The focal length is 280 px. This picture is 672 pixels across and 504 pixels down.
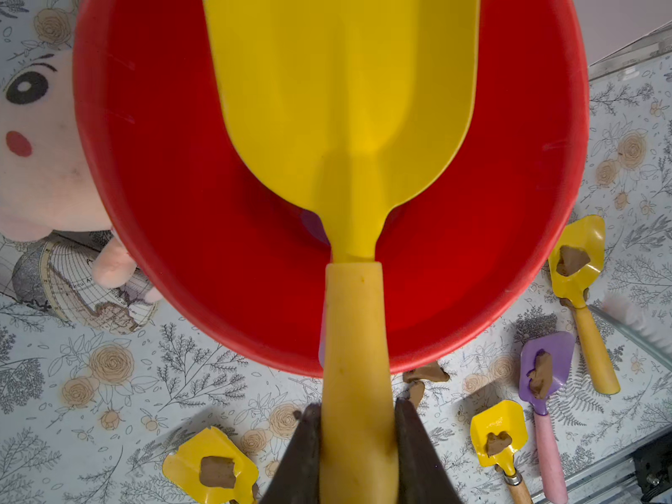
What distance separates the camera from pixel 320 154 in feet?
0.31

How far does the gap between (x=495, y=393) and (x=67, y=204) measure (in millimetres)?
449

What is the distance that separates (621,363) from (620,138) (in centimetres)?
27.9

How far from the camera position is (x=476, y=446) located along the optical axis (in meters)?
0.33

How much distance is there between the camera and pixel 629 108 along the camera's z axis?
318 millimetres

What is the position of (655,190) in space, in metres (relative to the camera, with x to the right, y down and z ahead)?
(0.410, -0.074, 0.334)

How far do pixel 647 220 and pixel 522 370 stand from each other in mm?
248

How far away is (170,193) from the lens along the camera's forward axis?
5.53 inches

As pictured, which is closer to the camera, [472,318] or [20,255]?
[472,318]

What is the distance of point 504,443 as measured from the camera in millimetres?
340

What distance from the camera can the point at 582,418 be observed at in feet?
1.19

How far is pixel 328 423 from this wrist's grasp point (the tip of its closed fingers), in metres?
0.03

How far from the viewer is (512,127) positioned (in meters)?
0.16

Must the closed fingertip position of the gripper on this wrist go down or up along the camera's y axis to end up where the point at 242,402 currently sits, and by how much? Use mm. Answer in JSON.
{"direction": "down", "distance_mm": 103}

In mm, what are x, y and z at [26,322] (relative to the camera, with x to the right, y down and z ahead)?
(-292, 62, 290)

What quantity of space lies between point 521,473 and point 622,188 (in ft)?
1.22

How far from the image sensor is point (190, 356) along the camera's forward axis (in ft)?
1.01

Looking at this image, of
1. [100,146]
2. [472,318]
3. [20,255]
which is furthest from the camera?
[20,255]

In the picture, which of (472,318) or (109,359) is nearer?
(472,318)

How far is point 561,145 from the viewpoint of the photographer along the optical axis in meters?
0.14

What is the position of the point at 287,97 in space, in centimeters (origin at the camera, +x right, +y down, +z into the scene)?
(-1.5, -4.5, 9.0)

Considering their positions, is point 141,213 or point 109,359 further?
point 109,359

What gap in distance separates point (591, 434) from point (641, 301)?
0.608ft

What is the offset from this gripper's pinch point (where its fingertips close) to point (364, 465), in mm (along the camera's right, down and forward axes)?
(0, -2, -26)

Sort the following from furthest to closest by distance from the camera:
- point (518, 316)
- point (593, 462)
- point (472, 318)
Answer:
point (593, 462), point (518, 316), point (472, 318)

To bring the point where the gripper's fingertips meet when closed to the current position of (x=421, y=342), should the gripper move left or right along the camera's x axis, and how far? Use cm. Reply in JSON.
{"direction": "right", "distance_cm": 3.7}

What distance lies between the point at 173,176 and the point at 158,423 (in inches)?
11.22
